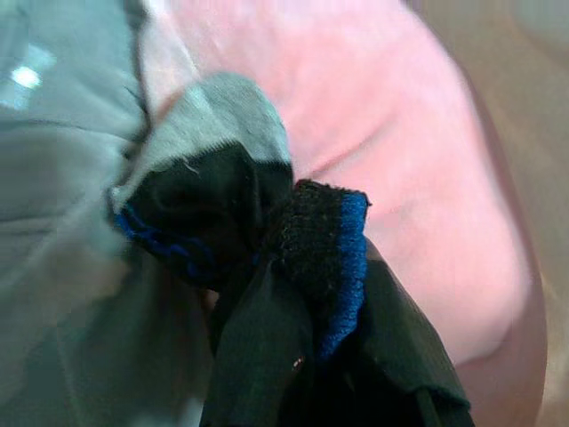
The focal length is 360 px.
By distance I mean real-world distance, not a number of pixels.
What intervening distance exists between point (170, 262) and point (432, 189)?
0.099 metres

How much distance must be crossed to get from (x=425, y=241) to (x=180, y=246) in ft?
0.282

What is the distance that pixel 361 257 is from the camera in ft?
0.212

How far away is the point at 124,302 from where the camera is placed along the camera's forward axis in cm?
12.5

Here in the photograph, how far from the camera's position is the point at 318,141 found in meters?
0.133

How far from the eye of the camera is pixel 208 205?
0.370 feet

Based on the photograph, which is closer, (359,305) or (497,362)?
(359,305)

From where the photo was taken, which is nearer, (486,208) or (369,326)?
(369,326)

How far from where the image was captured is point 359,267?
63 mm

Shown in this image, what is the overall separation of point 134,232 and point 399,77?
117 millimetres

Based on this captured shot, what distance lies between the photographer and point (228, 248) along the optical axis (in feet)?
0.360

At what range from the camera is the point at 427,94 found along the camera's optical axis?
5.68 inches

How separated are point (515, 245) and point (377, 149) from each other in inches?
2.69

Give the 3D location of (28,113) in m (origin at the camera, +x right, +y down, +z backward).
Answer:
(-0.097, -0.037, -0.133)

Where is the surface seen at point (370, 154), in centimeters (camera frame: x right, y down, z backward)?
(3.1, -2.2, -13.6)

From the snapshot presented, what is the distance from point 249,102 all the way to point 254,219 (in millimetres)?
47

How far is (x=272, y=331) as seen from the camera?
2.36 inches

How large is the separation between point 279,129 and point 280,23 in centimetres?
4.5

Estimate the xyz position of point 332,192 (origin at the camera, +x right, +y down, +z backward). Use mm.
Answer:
(9, -4, -73)

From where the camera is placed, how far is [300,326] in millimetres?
61

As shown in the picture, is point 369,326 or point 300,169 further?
point 300,169
